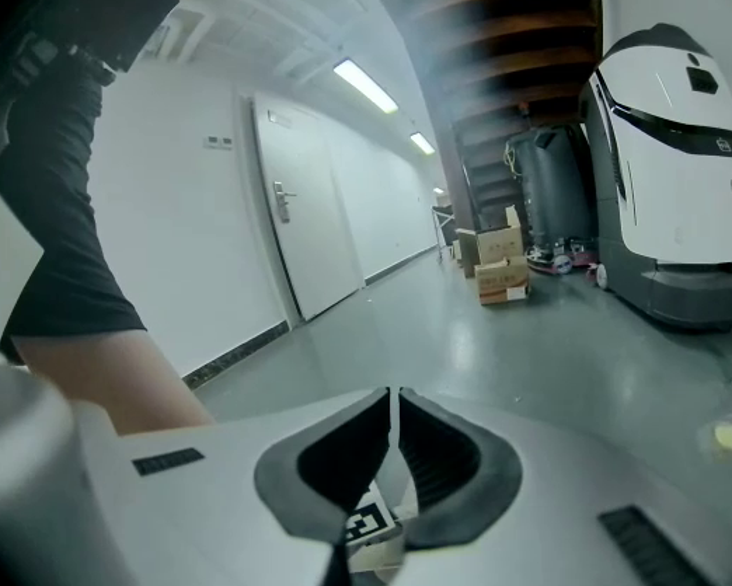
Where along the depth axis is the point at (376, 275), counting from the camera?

269.7 centimetres

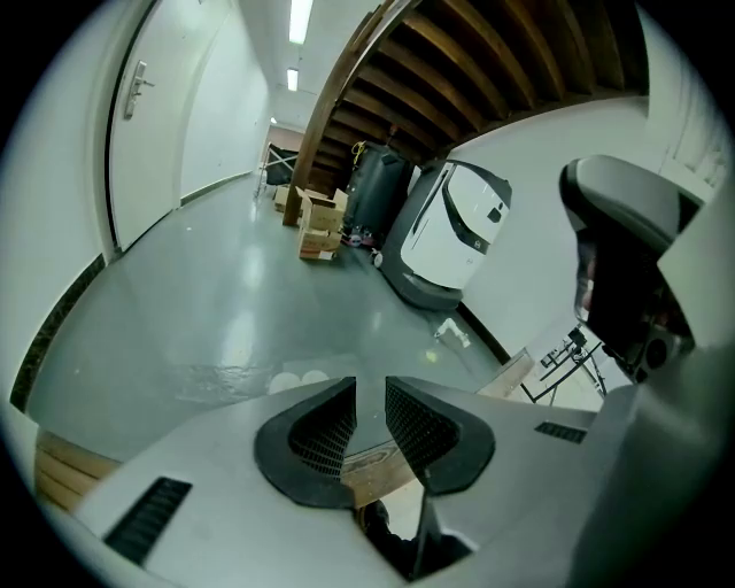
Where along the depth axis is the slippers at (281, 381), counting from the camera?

55.4 centimetres

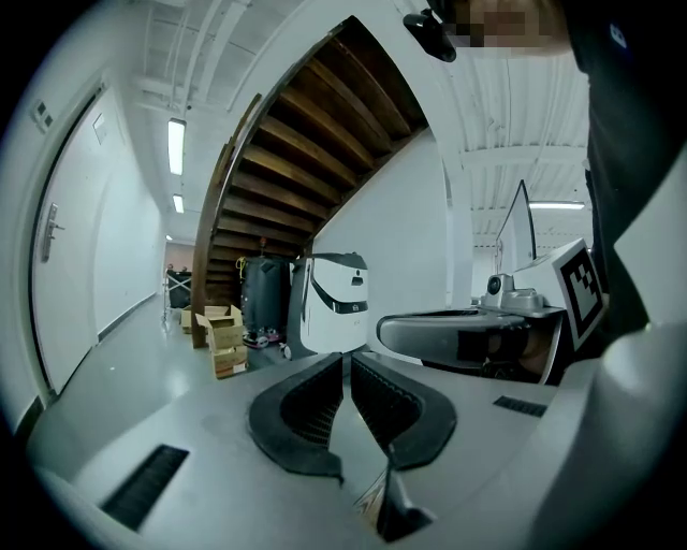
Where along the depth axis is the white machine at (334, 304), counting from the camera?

126.3 centimetres

